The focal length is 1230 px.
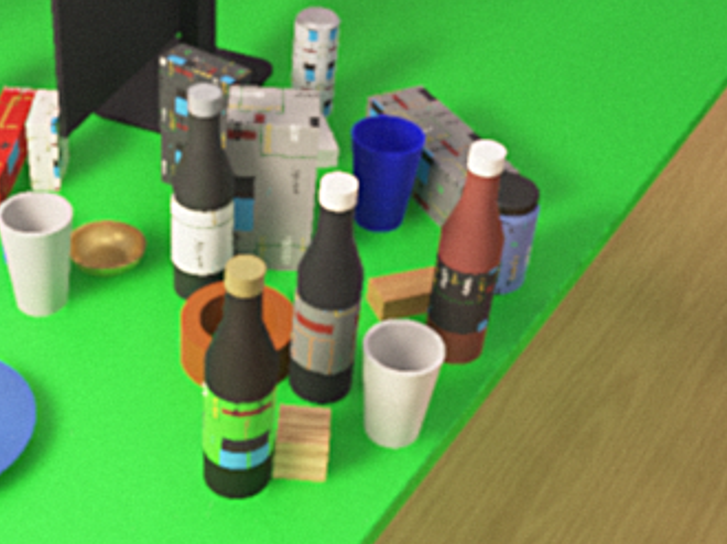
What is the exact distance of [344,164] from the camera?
1462 mm

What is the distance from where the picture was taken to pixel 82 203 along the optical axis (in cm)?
135.4

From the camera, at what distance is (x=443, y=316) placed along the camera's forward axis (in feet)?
3.849

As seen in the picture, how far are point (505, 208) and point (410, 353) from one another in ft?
0.665

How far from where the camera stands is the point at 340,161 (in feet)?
4.806

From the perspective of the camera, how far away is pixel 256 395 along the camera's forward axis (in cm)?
97.4

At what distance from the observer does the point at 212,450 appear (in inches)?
40.12

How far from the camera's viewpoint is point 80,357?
1163 millimetres

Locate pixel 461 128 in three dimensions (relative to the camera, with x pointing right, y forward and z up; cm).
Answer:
(11.3, 140.9, 16.4)

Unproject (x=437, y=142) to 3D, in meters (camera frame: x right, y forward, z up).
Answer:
(0.083, 1.382, 0.146)

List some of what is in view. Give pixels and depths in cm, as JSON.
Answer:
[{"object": "bottle", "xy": [241, 388], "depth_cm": 96.4}, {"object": "cup", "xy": [393, 390], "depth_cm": 105.7}, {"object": "can", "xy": [316, 53], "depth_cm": 146.6}]

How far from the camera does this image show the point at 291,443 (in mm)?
1044
